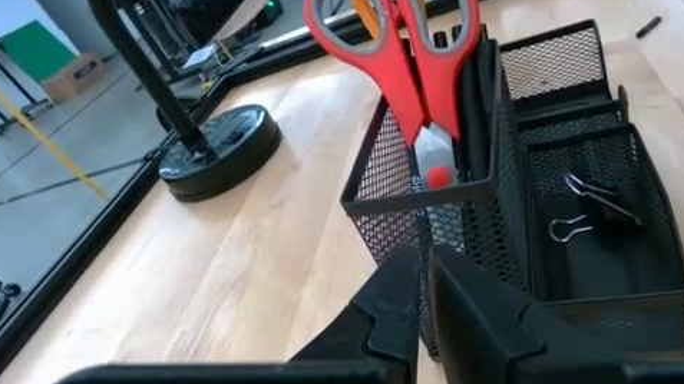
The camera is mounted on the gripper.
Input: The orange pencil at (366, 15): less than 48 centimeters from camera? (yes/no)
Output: yes
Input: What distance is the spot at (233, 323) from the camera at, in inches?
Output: 11.7 inches
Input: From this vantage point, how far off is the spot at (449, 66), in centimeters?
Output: 20.3 centimeters
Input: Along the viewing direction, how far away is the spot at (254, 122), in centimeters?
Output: 46.5 centimeters
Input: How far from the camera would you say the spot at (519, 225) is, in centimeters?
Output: 18.4 centimeters
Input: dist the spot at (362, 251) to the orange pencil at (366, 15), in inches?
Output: 5.6 inches
